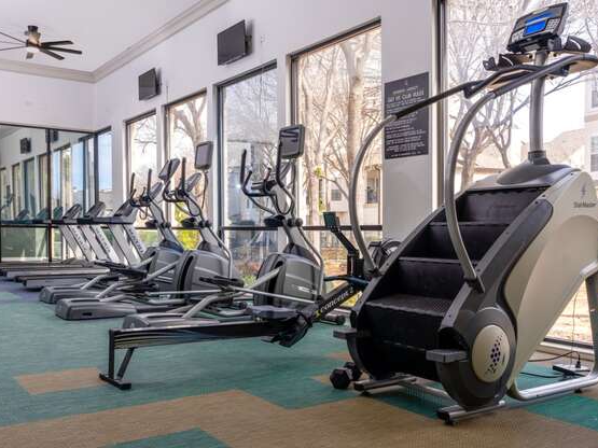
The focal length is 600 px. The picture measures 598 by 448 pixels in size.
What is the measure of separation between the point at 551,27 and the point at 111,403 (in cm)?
297

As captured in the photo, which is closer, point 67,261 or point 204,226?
point 204,226

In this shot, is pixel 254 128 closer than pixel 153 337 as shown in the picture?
No

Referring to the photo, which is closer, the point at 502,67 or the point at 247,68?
the point at 502,67

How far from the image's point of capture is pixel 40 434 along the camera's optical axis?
2.53 m

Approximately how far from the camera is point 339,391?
10.6 feet

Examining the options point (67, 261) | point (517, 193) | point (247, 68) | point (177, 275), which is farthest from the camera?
point (67, 261)

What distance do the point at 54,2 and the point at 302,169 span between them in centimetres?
428

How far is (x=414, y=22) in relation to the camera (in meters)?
5.09

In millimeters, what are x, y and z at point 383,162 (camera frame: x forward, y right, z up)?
(5484, 762, 562)

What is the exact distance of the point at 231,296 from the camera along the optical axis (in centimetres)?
462

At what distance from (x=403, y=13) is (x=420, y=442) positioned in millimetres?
3849

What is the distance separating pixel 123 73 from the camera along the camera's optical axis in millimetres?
10712

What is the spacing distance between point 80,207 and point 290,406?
7.56 meters

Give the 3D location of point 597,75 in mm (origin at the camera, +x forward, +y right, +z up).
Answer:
(4149, 2042, 1014)

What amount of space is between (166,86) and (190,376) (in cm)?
650

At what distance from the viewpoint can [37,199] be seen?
11739 millimetres

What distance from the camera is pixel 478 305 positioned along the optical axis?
2.65 meters

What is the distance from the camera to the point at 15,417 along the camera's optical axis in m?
2.76

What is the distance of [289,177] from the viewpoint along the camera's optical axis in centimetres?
659

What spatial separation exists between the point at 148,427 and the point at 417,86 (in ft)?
11.8

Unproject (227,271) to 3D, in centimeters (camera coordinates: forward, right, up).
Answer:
(601, -71, -48)

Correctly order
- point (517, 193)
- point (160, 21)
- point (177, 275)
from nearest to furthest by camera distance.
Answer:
point (517, 193)
point (177, 275)
point (160, 21)
